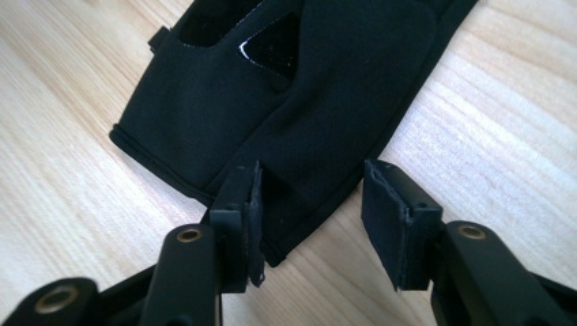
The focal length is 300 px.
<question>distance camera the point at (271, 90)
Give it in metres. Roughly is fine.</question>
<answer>Around 0.10 metres.</answer>
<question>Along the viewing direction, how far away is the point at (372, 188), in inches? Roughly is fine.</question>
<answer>Around 3 inches.</answer>
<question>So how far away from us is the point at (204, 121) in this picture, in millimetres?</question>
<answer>Around 99 millimetres.</answer>
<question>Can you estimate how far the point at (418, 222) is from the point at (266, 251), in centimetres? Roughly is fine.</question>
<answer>Around 5 centimetres.</answer>
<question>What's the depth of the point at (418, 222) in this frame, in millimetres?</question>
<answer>Around 66 millimetres.</answer>
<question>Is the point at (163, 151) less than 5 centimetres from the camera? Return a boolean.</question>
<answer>False</answer>
